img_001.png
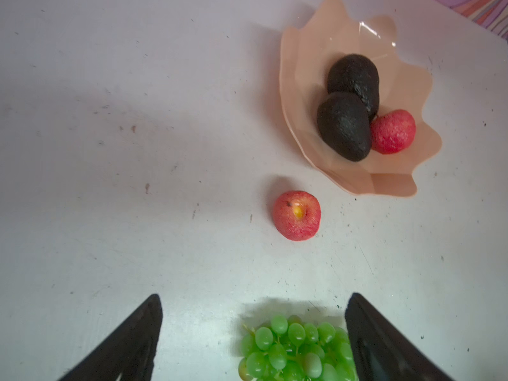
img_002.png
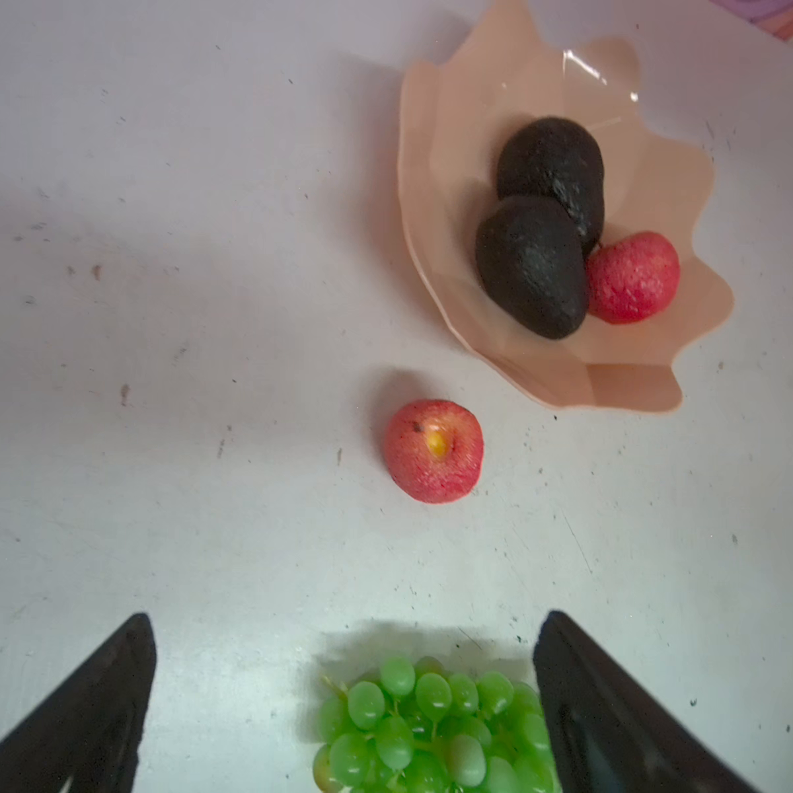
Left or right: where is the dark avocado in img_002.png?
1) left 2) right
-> 2) right
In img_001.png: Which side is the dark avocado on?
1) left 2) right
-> 2) right
